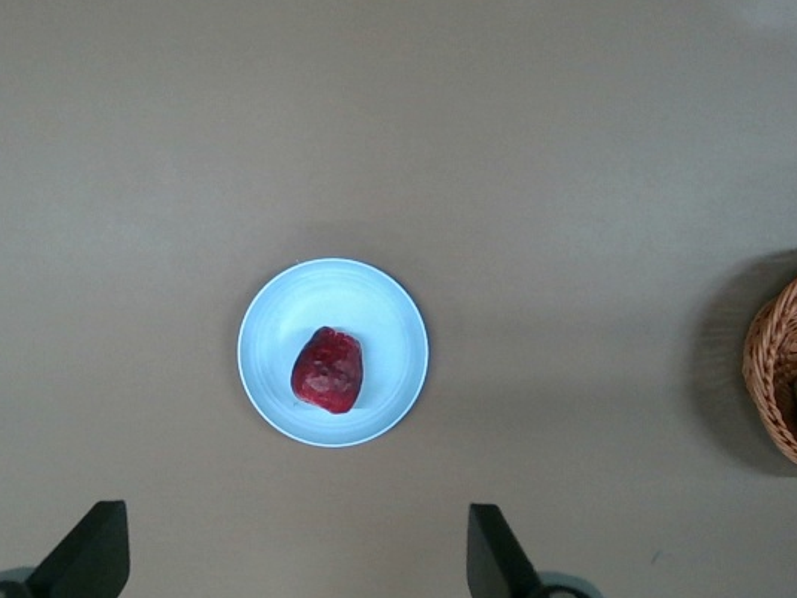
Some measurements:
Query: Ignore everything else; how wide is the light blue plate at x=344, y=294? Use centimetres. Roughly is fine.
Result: Just about 20 cm.
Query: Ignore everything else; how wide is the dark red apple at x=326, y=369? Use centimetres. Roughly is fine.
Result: Just about 7 cm.
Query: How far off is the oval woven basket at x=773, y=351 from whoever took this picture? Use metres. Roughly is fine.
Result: It's 0.55 m away.
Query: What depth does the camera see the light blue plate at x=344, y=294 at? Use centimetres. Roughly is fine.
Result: About 61 cm from the camera.
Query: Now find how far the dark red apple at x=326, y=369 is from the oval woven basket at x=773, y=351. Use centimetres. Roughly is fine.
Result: 43 cm or so.
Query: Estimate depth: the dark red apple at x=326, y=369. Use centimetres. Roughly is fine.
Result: Roughly 54 cm from the viewpoint.
